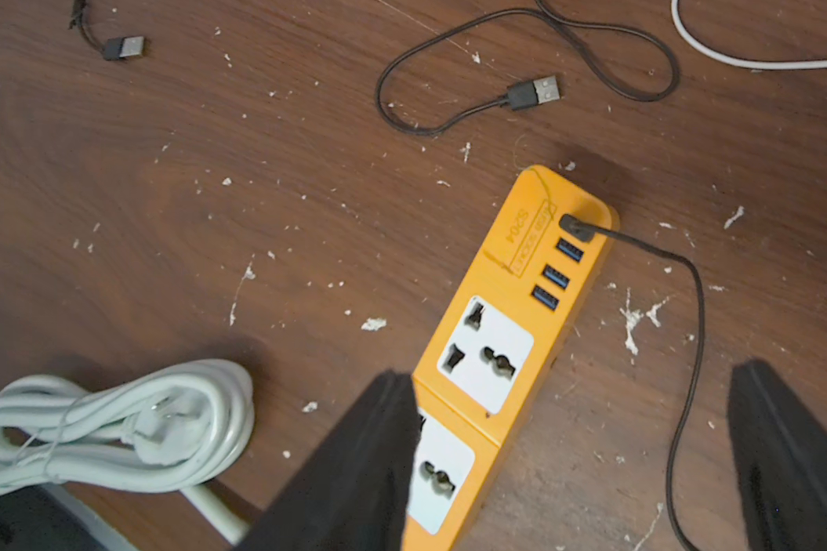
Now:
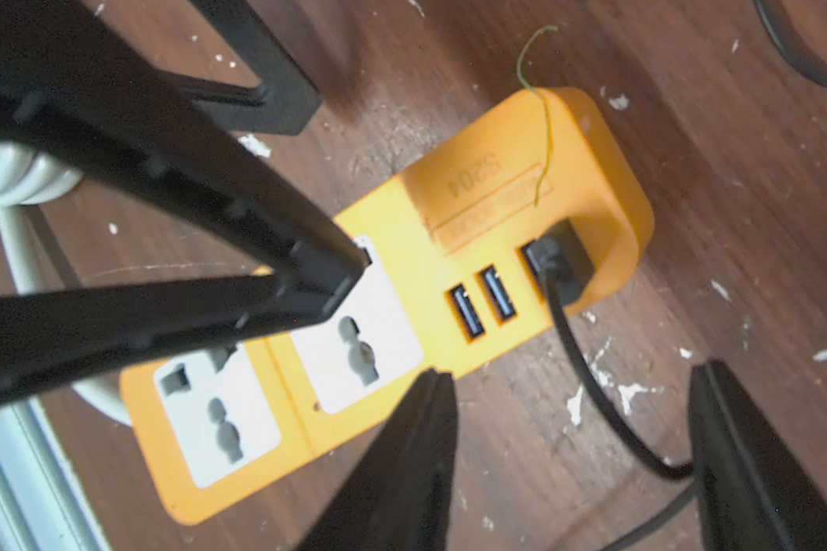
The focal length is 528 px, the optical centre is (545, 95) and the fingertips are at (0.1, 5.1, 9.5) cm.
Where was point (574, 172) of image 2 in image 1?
[564, 193]
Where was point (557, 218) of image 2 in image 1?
[566, 219]
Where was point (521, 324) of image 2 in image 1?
[575, 282]
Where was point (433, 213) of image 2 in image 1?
[505, 258]
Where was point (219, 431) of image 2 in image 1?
[433, 483]
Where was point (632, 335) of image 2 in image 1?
[637, 278]
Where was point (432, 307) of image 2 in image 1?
[526, 308]
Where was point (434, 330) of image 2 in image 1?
[533, 319]
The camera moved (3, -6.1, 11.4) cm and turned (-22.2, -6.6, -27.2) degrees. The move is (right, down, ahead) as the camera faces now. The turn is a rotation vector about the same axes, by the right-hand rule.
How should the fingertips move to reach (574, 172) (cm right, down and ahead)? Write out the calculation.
Same point in image 1: (564, 193)
Lens distortion: small
With the camera's turn undone = (564, 193) rotated by (22.2, 6.6, 27.2) degrees = (625, 6)
Parallax in y = 6 - 172 = -166 px
Pixels from centre = 6 - 95 = -89 px
Depth = (focal length × move down - pixels from centre × move ahead) / parallax = (528 × (-6.1) - (-89) × 11.4) / (-166) = (-3220.8 - (-1014.6)) / (-166) = -2206.2 / (-166) = 13.3 cm
Right of the camera = (x - centre x) × depth / focal length = (574 - 545) × 13.3 / 528 = 0.7 cm
Down from the camera = (y - centre y) × depth / focal length = (172 - 95) × 13.3 / 528 = 1.9 cm
From the fingertips = (right, down, depth) - fingertips = (0.7, 1.9, 13.3) - (0.1, 5.1, 9.5) = (0.6, -3.2, 3.8) cm
Between the fingers? no
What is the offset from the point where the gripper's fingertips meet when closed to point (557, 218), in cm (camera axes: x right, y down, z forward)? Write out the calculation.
Same point in image 1: (566, 219)
Lens distortion: small
With the camera's turn undone = (566, 219) rotated by (22.2, 6.6, 27.2) degrees = (614, 29)
Parallax in y = 29 - 218 = -189 px
Pixels from centre = 29 - 95 = -66 px
Depth = (focal length × move down - pixels from centre × move ahead) / parallax = (528 × (-6.1) - (-66) × 11.4) / (-189) = (-3220.8 - (-752.4)) / (-189) = -2468.4 / (-189) = 13.1 cm
Right of the camera ≈ 0.3 cm
Down from the camera ≈ 2.8 cm
From the fingertips = (right, down, depth) - fingertips = (0.3, 2.8, 13.1) - (0.1, 5.1, 9.5) = (0.2, -2.3, 3.6) cm
Between the fingers? no
